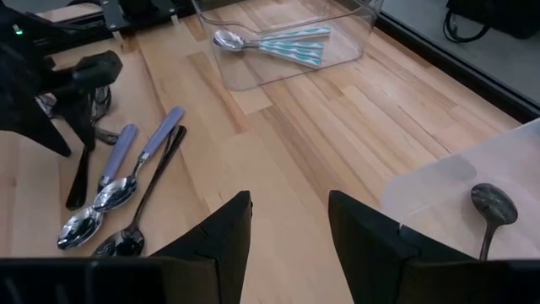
Would a gripper entering from the right border of the photo reach the light-blue handle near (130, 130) sooner than one entering from the left border?
[a] no [b] yes
-> a
If the gripper visits the light-blue handle and then comes home, is the homeward part of the trip rightward as seen from the wrist camera?
[a] no [b] yes
-> b
